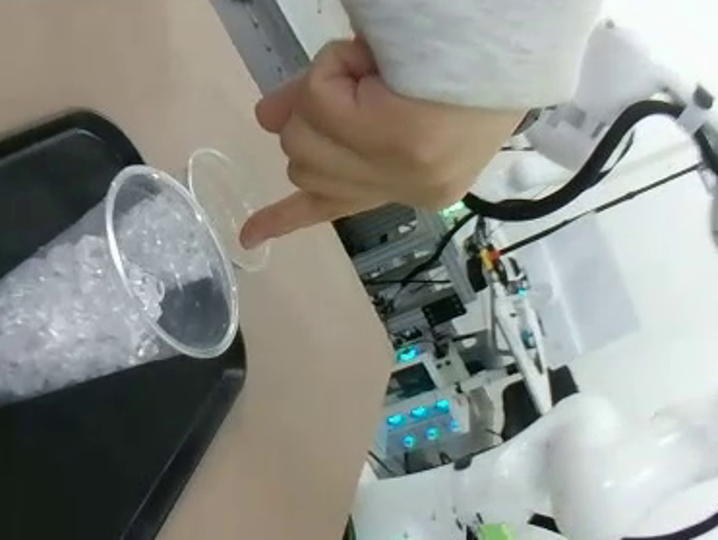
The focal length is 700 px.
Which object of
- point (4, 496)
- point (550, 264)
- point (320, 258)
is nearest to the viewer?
point (4, 496)

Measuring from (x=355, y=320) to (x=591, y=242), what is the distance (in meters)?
1.95

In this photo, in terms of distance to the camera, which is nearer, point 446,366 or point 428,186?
point 428,186

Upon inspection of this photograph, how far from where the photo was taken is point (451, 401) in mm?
2891

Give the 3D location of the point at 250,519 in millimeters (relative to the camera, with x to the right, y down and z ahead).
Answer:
(-86, 201, 533)

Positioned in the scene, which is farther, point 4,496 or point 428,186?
point 4,496

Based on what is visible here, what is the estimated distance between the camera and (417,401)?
288.9 centimetres

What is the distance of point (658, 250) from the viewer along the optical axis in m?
4.25

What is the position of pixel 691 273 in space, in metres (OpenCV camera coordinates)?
(2.189, -0.028, 4.262)

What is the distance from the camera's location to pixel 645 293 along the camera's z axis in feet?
14.36

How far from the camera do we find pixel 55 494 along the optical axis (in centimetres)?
36.2

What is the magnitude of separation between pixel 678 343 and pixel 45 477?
471.7 centimetres

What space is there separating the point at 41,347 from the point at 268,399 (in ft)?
1.16

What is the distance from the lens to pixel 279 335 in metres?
0.70

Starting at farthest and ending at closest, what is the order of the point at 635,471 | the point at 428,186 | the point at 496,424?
the point at 496,424
the point at 635,471
the point at 428,186

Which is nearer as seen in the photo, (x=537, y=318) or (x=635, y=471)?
(x=635, y=471)

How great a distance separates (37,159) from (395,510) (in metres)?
0.66

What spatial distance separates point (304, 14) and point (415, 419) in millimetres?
2434

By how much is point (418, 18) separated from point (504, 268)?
2.77 metres

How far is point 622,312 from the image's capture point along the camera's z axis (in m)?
2.33

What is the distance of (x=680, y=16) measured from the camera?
3468 millimetres

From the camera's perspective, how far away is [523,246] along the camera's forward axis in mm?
3035

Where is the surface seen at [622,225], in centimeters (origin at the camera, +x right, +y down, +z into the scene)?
(167.0, -31.2, 424.1)
